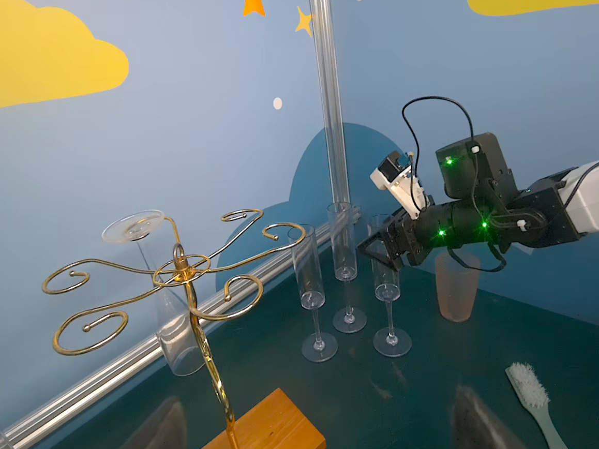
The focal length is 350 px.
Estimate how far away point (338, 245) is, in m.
0.640
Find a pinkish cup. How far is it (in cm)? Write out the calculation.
Location: (455, 289)
Opposite edges: (436, 287), (478, 287)
Span in pixels = 478 - 436 = 42 px
Real span: about 7.4 cm
Distance = focal length * real span / span in pixels = 350 * 7.4 / 42 = 61.7 cm
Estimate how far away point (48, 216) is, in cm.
50.7
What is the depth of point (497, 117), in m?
0.655
